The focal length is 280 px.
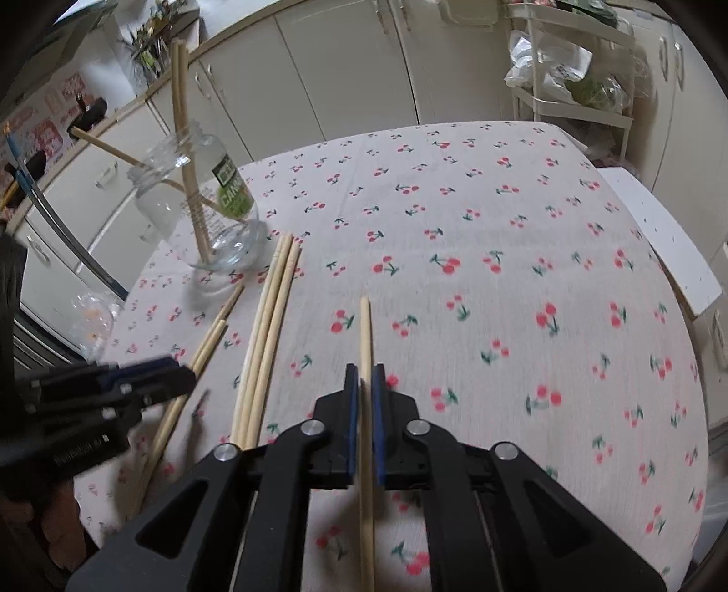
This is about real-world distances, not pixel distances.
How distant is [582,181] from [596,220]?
0.168ft

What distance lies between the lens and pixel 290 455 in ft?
0.216

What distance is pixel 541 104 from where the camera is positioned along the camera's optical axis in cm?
46.9

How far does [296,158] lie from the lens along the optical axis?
0.297m

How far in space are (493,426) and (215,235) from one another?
215 mm

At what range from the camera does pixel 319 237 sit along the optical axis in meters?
0.204

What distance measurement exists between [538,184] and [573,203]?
0.109 ft

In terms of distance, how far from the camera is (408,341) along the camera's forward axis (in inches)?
5.47

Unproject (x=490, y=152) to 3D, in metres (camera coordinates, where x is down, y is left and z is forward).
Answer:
(-0.139, -0.113, 0.210)

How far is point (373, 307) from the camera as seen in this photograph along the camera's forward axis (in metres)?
0.156

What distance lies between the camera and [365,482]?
0.105 meters

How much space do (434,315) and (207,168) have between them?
0.177 metres

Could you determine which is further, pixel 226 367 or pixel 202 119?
pixel 202 119

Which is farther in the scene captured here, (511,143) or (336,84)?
(336,84)

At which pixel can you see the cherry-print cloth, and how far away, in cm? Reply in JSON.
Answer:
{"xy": [500, 254], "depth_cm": 15.1}

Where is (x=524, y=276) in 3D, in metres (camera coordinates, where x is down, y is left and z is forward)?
(-0.016, -0.089, 0.139)

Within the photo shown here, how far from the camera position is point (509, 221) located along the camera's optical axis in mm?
163

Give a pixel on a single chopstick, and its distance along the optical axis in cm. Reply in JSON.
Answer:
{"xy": [365, 328], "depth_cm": 14.7}

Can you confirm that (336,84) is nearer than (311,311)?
No
